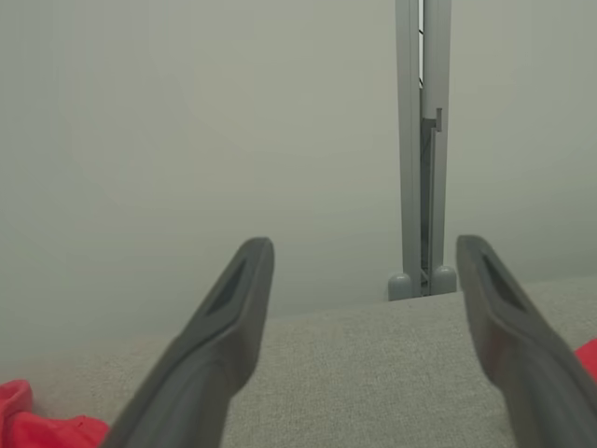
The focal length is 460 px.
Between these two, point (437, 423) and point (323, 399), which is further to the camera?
point (323, 399)

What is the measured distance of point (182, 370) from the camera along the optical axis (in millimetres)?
75

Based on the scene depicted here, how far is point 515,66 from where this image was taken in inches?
23.82

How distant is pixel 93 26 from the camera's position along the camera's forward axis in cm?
59.3

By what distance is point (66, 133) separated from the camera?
0.644m

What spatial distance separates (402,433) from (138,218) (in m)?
0.517

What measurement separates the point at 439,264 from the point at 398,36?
14.14 inches

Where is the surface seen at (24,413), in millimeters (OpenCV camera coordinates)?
(-169, 118, 311)

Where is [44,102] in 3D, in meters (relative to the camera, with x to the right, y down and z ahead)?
(-0.320, -0.155, 0.630)

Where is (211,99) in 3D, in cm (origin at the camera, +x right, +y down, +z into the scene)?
(-11.2, -16.4, 62.4)

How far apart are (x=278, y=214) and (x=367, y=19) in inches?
11.67

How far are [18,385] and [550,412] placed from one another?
39.7 centimetres

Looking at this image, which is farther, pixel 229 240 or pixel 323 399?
pixel 229 240

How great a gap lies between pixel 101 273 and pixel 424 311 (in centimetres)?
50.3

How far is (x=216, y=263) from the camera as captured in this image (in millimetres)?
717

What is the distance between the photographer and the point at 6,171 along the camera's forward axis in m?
0.665

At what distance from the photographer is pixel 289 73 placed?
61.0 centimetres

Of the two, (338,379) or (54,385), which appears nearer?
(338,379)

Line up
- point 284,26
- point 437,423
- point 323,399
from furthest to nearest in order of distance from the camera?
point 284,26
point 323,399
point 437,423

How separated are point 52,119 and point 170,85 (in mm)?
158

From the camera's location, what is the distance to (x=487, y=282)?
86 mm

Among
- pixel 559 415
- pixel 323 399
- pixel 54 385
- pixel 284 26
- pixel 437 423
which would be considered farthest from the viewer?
pixel 284 26

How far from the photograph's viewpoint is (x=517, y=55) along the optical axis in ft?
1.966
